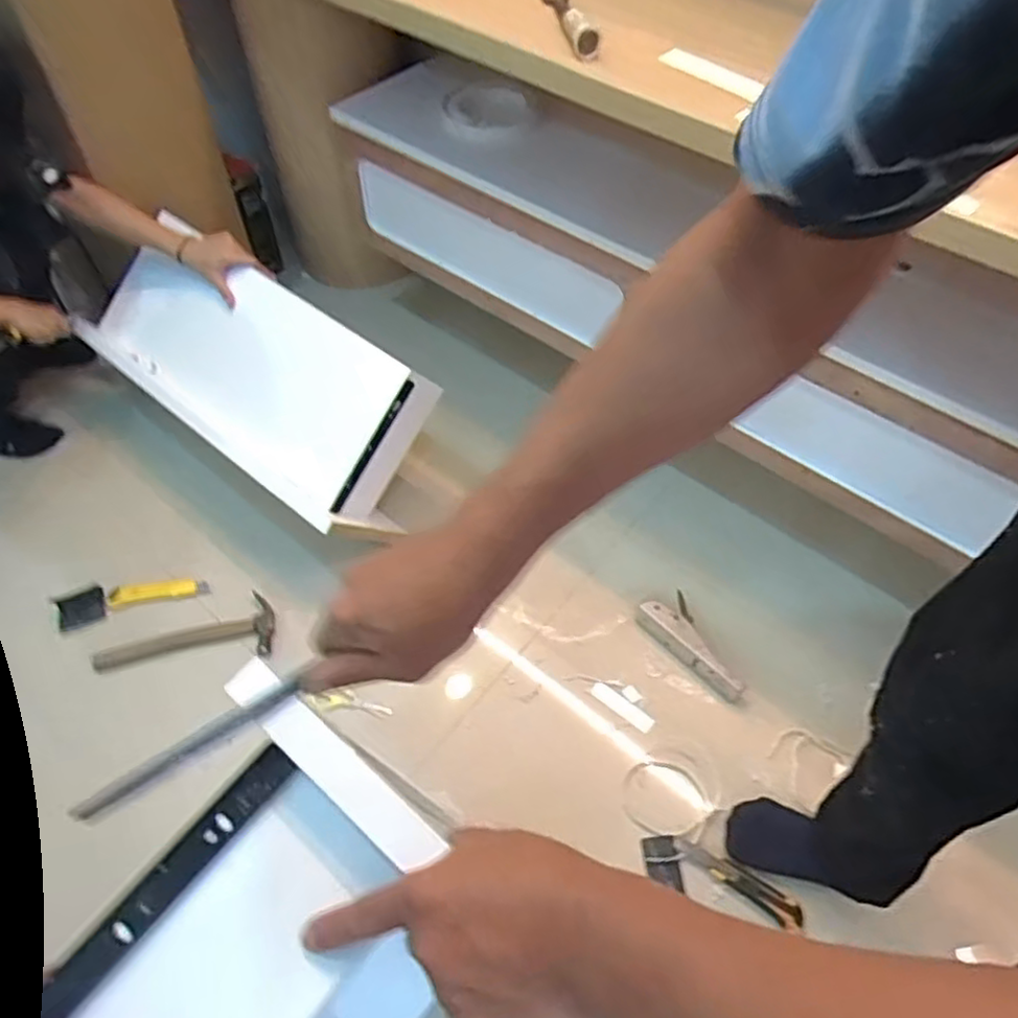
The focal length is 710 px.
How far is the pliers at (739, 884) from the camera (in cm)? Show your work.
Edge pixels: (674, 838), (804, 928)
Physical span across the view ≈ 21.8 cm
Span in the image = √((804 - 674)² + (928 - 838)²) = 158 px
Depth = focal length × physical span / span in the image = 710 × 21.8 / 158 = 98.0 cm
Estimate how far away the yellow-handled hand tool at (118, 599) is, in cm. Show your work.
Edge pixels: (57, 623), (205, 582)
Physical span across the view ≈ 26.0 cm
Span in the image = √((205 - 57)² + (623 - 582)²) = 154 px
Depth = focal length × physical span / span in the image = 710 × 26.0 / 154 = 119.9 cm
